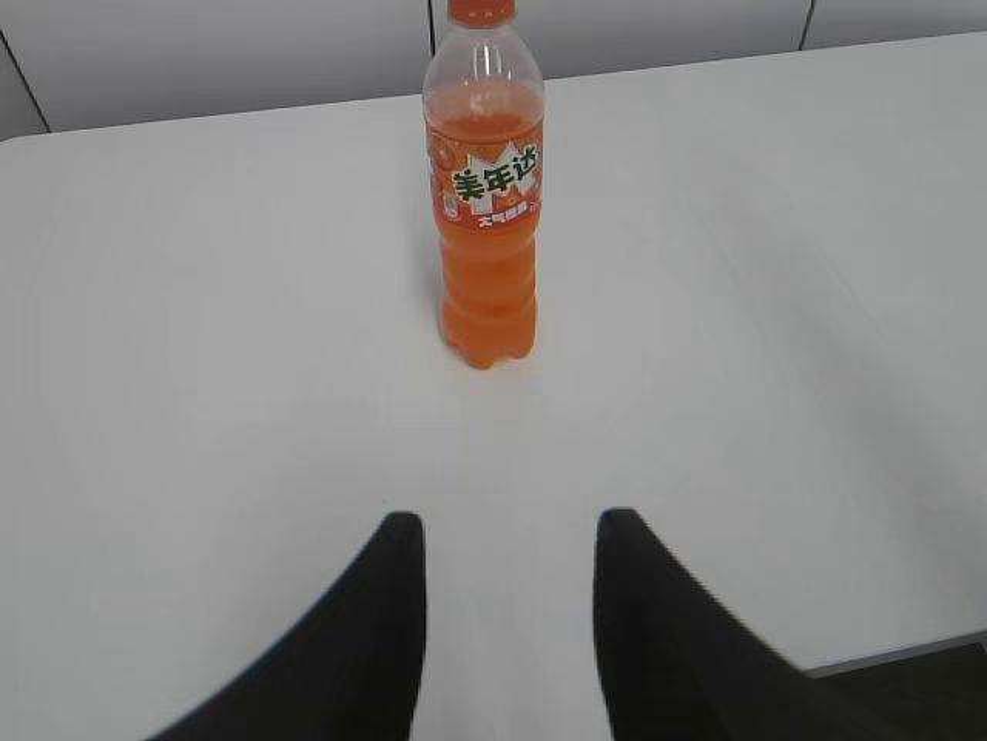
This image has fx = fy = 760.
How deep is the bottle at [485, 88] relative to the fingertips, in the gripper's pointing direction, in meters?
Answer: 0.269 m
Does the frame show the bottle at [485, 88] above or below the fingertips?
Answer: above
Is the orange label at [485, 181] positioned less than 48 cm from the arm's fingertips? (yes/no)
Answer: yes
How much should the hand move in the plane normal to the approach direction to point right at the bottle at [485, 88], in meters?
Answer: left: 0.008 m, then up: 0.060 m
